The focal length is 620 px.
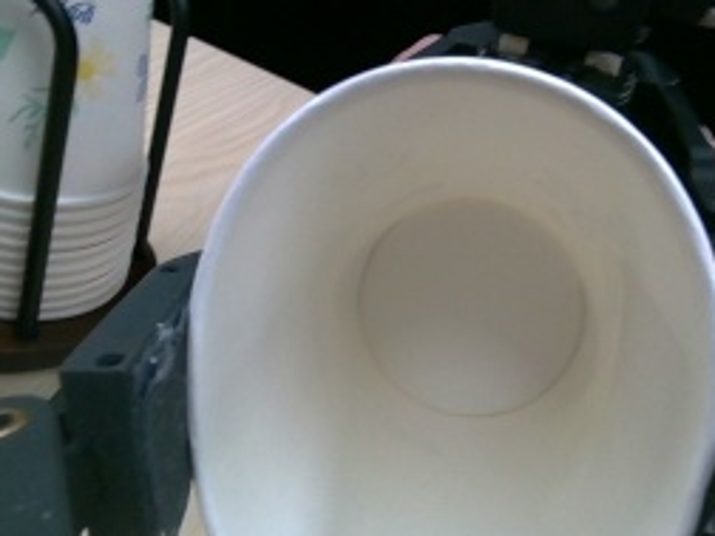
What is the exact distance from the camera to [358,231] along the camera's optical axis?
0.319ft

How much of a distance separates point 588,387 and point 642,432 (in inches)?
0.59

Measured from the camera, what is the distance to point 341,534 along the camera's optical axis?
8.6cm

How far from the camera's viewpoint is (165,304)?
78mm

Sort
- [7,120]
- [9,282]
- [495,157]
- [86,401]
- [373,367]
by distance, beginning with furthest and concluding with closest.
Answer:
[9,282] > [7,120] > [373,367] > [495,157] > [86,401]

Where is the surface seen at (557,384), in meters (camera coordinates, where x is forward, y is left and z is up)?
(0.103, -0.033, -0.019)

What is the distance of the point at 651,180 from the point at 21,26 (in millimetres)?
168

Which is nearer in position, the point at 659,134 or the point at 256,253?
the point at 256,253

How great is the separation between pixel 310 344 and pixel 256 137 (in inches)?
14.52

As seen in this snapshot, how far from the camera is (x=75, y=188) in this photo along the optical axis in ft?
0.645

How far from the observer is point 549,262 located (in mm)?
98

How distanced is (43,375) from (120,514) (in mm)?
169

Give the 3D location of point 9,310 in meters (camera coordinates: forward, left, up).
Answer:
(0.213, 0.119, -0.014)

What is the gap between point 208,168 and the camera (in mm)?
380

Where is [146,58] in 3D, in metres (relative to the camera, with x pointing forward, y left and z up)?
(0.203, 0.070, 0.070)

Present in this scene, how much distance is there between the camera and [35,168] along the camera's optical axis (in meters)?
0.187

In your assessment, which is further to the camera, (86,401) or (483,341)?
(483,341)

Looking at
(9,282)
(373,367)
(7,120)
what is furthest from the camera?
(9,282)

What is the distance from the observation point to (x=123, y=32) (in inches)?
7.24

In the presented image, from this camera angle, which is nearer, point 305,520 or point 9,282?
point 305,520

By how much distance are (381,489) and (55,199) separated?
0.143m

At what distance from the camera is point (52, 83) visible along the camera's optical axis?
165mm

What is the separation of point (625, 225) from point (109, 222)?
183 mm
